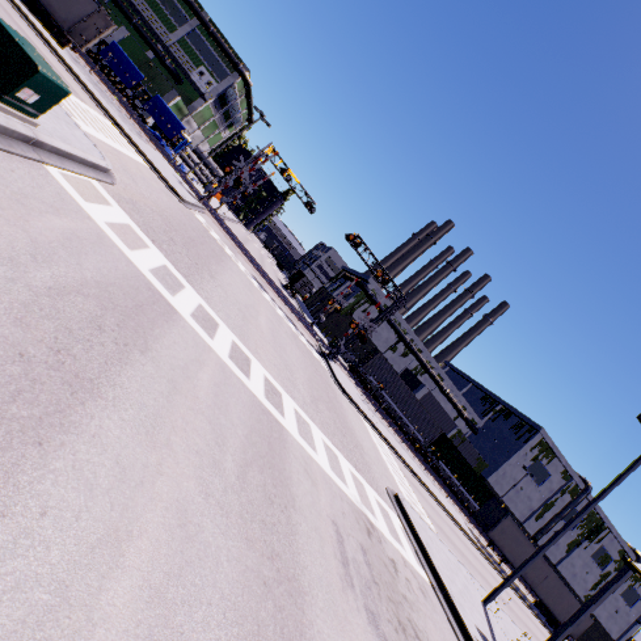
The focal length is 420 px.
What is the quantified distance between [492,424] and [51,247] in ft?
232

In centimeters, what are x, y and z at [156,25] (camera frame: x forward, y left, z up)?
(5306, 2108, 3836)

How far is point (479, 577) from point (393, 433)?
18.6m

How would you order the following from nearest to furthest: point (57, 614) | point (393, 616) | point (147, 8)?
point (57, 614) < point (393, 616) < point (147, 8)

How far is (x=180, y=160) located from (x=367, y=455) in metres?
53.2

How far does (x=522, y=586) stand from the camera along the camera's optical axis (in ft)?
157

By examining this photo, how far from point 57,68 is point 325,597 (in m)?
24.3

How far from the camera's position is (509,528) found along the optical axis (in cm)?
3739

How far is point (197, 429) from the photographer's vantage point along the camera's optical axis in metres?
6.62

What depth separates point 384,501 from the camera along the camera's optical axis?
1523cm

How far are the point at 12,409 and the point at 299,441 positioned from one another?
787cm

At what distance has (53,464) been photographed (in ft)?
12.6

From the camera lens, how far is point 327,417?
17.0 meters

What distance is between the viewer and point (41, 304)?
5.34 meters

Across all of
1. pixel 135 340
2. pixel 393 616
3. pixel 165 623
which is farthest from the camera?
pixel 393 616

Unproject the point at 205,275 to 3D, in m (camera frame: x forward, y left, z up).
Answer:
(15.69, 4.19, 1.71)

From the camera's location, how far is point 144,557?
402cm

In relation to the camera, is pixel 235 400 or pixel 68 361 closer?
pixel 68 361

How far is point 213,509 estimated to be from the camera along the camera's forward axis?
549 centimetres

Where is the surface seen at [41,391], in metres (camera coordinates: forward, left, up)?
(4.33, 2.68, -0.66)

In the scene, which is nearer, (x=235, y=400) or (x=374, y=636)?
(x=374, y=636)

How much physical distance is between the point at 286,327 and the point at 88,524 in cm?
2373

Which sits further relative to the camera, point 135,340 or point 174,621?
point 135,340
